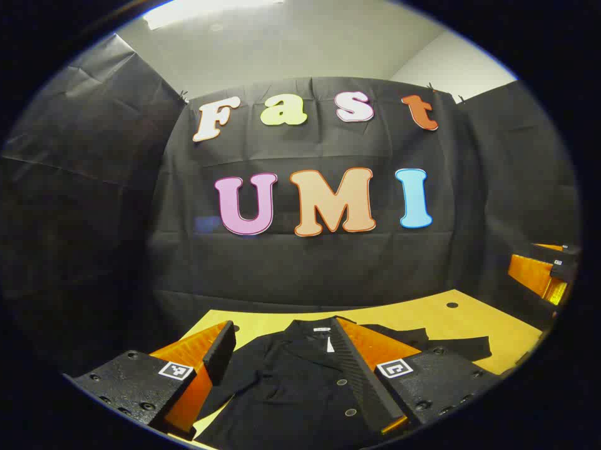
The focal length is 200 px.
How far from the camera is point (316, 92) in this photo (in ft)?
2.67

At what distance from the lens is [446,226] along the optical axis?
2.393 feet

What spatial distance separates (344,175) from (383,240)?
35.4 centimetres

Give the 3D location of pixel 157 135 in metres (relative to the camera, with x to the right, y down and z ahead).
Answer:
(-0.709, -0.524, 0.710)

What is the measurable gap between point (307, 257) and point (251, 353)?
1.611ft

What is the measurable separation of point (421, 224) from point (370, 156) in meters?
0.41

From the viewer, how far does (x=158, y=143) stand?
0.74 meters

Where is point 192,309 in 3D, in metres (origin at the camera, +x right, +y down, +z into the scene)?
(-0.509, 0.465, 0.766)

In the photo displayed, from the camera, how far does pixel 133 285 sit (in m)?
0.58

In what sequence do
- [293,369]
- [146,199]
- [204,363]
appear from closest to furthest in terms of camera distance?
[204,363], [293,369], [146,199]

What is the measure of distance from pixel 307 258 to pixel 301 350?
0.46 m

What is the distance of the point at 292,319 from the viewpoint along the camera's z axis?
0.61 meters

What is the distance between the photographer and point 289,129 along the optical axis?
82.3 centimetres

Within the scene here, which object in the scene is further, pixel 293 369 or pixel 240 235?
pixel 240 235

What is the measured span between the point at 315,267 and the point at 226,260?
0.38 metres

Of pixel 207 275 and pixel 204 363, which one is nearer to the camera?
pixel 204 363

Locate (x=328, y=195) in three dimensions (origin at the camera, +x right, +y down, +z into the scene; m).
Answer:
(0.118, -0.135, 0.798)

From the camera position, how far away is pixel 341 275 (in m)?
0.80

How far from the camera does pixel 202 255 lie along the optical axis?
0.79m

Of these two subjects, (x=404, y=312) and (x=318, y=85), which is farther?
(x=318, y=85)

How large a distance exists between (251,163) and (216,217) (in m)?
0.31

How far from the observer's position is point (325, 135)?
2.689 ft

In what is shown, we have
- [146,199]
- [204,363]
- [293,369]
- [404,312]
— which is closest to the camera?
[204,363]
